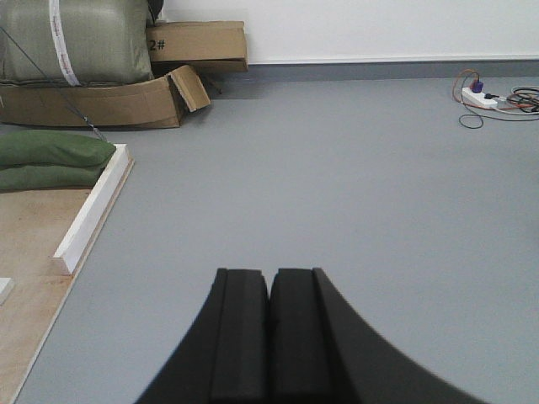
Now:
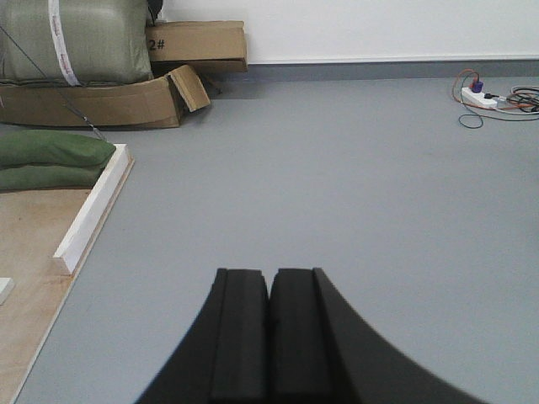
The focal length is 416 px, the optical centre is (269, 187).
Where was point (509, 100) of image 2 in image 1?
[509, 100]
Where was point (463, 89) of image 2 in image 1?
[463, 89]
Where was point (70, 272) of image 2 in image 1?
[70, 272]
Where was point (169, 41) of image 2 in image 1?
[170, 41]
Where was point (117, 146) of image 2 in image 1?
[117, 146]
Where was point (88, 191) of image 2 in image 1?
[88, 191]
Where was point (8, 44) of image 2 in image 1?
[9, 44]
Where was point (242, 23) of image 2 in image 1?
[242, 23]
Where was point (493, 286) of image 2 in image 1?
[493, 286]
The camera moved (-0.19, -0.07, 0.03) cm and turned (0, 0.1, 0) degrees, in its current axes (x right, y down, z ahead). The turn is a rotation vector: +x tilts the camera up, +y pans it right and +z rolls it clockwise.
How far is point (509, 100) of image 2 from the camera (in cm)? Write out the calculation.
Match in image 1: (509, 100)
Lens distortion: small
Without the rotation = (509, 100) rotated by (0, -0.1, 0) degrees = (508, 100)
Parallax in x = 508 − 509 = -1 px, too small to triangulate
Depth ≈ 224.4 cm
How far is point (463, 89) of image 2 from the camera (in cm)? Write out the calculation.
Match in image 1: (463, 89)
Lens distortion: small
Without the rotation = (463, 89) rotated by (0, -0.1, 0) degrees = (462, 89)
Parallax in x = 462 − 463 = -1 px, too small to triangulate
Depth ≈ 233.5 cm
